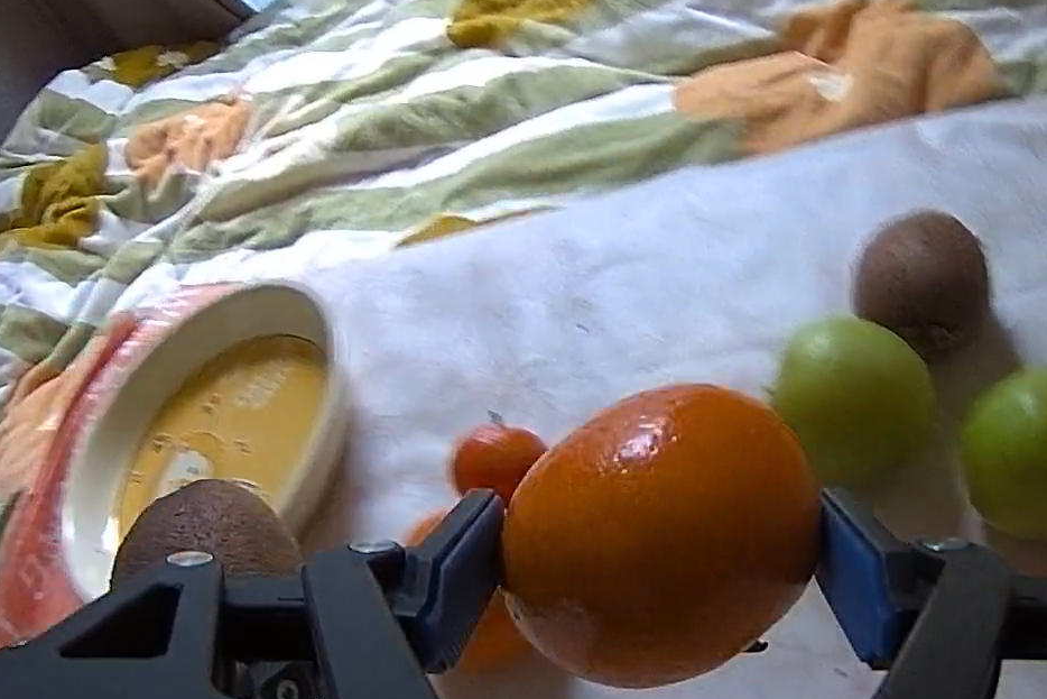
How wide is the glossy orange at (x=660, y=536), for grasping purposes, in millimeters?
Around 51 mm.
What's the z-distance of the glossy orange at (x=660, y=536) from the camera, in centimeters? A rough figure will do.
Around 11 cm.
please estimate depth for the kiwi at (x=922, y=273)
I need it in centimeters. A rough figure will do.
Around 28 cm.
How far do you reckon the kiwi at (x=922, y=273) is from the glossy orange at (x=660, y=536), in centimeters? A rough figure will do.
Around 19 cm.
